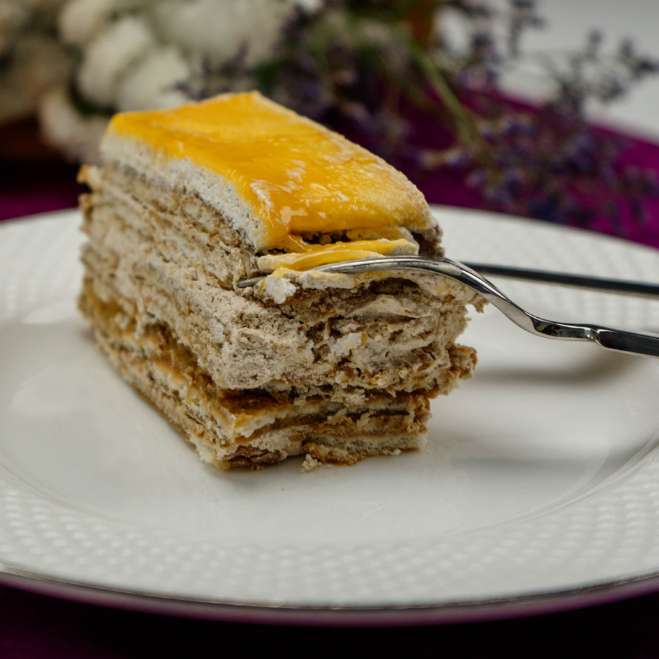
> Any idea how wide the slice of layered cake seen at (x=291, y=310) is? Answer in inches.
2.5in or so.
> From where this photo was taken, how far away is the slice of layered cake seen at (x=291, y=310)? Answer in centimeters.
I'd estimate 34.1cm.
